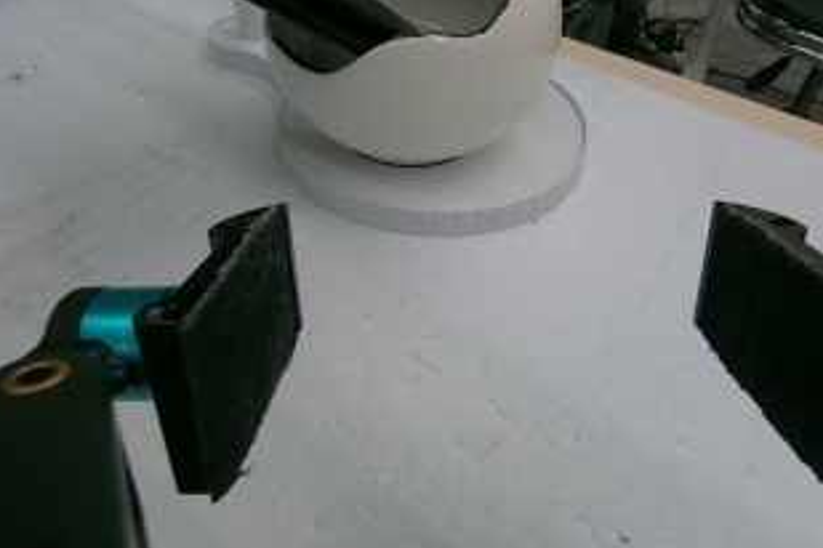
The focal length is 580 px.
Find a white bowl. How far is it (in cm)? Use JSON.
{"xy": [419, 102], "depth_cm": 22.5}
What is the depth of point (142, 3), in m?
0.417
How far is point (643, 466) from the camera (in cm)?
19.2
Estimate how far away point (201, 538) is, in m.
0.169
